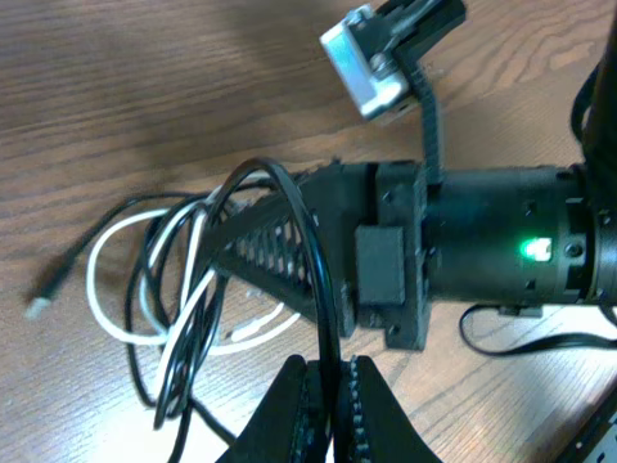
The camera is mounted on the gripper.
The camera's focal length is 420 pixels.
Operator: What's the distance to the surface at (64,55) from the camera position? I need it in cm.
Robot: Close to 29.5 cm.
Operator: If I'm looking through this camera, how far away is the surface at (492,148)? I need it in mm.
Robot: The depth is 455 mm.
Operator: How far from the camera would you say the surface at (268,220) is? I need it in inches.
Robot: About 6.8 in.
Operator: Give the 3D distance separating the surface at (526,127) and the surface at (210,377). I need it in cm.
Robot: Roughly 44.0 cm.
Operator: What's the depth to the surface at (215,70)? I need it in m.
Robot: 0.337 m.
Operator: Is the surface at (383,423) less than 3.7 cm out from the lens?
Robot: No.
